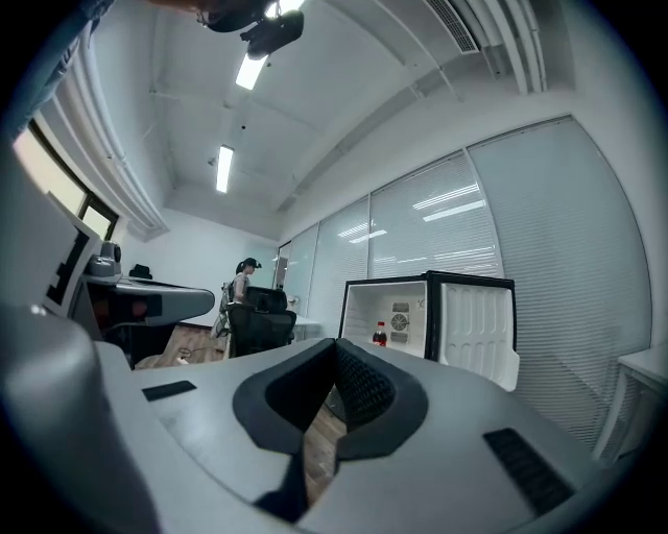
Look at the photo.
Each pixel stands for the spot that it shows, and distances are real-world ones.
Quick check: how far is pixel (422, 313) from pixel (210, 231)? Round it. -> around 4.20 m
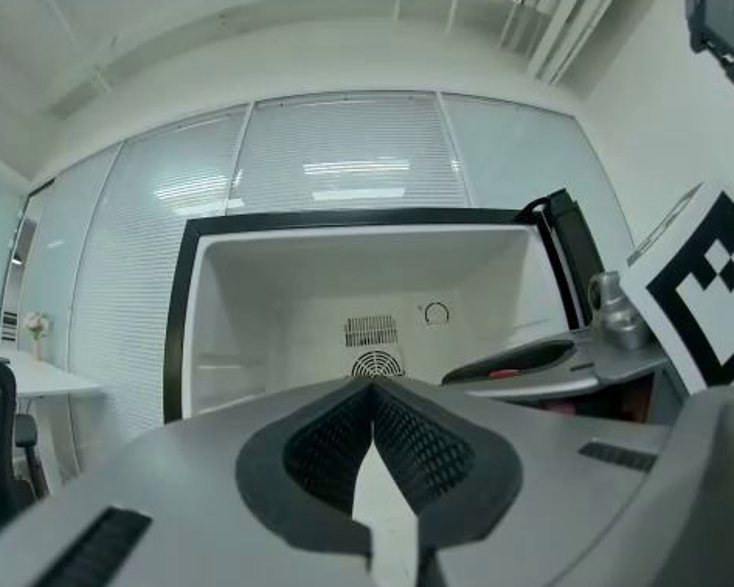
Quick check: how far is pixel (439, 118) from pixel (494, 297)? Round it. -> around 1.14 m
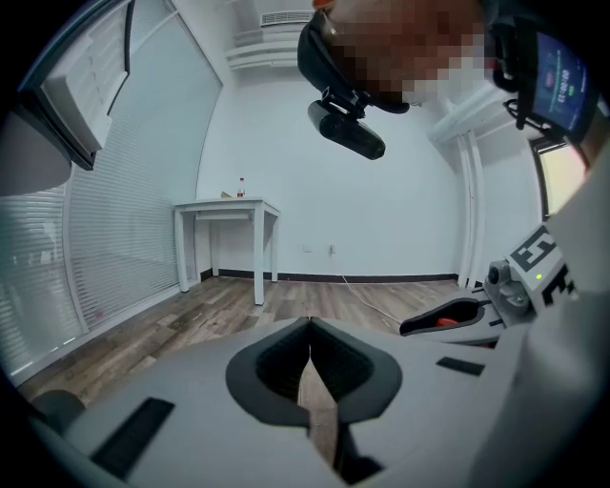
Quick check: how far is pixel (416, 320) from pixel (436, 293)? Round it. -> around 1.62 m
